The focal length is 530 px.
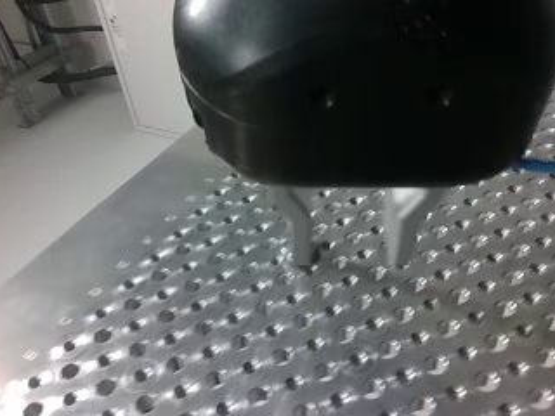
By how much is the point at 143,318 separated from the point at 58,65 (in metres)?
1.977

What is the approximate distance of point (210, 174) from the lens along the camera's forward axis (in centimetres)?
33.6

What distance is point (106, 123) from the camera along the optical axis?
6.249 feet

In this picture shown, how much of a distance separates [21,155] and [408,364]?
1.823 meters

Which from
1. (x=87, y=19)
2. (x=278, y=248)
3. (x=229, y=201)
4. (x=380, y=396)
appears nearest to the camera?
(x=380, y=396)

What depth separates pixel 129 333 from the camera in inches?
9.45

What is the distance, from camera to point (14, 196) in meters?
1.602

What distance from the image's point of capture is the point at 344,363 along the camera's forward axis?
215 millimetres

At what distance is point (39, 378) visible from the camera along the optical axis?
226mm

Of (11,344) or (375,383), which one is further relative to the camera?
(11,344)

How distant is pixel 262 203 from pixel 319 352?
109 mm

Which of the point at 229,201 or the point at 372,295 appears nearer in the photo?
the point at 372,295

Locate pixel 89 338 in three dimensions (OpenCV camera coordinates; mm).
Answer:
(-84, 59, 241)

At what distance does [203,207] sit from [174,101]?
143.3 centimetres

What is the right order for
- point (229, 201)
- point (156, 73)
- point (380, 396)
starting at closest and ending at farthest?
point (380, 396) < point (229, 201) < point (156, 73)

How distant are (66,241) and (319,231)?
0.139 meters

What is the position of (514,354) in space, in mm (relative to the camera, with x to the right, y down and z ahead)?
(97, 60, 209)

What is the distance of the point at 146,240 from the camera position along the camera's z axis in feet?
0.959

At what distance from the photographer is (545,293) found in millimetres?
232

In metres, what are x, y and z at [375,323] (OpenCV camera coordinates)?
(0.043, 0.051, 0.229)

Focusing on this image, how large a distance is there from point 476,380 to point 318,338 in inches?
2.59

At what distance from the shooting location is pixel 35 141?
1.849 metres

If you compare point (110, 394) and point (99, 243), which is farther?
point (99, 243)
